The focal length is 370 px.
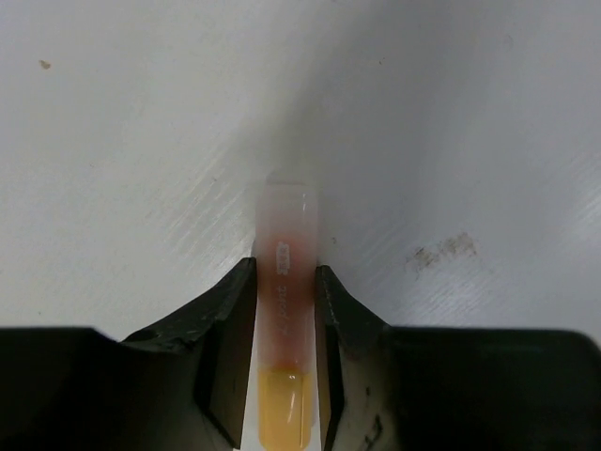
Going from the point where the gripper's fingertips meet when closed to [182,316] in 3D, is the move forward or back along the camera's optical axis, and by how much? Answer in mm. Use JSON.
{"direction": "back", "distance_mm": 61}

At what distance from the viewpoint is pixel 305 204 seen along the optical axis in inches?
5.58

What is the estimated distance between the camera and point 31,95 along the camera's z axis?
0.146m

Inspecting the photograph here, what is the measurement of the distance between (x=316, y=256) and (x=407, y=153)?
0.053m

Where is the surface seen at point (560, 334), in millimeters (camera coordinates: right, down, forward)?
(24, 10, 34)

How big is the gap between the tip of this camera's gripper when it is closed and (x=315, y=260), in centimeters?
1.3

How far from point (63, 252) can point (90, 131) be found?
5.6 cm

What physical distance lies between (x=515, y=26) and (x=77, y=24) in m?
0.158

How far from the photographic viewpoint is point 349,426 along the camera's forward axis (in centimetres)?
6.2

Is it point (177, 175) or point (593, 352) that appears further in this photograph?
point (177, 175)

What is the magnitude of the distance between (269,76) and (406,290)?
10.0 centimetres

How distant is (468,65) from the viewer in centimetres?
12.9

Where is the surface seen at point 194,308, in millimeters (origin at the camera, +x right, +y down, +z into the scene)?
(-27, 20, 94)

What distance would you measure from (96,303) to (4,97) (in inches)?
3.65

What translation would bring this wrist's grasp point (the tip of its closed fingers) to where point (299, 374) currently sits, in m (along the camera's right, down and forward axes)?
(0.005, 0.044, 0.005)

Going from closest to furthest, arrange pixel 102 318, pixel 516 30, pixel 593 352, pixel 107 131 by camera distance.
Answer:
pixel 593 352, pixel 516 30, pixel 107 131, pixel 102 318

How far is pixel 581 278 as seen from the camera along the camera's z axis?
0.470 feet

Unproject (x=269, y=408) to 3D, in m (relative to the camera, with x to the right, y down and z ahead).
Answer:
(-0.013, 0.076, 0.156)

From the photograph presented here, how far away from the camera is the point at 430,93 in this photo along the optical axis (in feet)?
0.433

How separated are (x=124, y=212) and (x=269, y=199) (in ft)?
0.209

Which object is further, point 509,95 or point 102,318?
point 102,318

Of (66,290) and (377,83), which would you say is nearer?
(377,83)

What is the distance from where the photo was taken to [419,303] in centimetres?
15.2

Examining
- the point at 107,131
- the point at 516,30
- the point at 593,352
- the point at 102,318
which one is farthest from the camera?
the point at 102,318

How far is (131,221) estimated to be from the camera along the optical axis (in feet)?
0.508

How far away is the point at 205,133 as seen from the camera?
14.3 cm

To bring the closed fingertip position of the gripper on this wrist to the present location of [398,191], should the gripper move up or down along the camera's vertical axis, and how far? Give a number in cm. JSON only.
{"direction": "up", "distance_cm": 3.1}
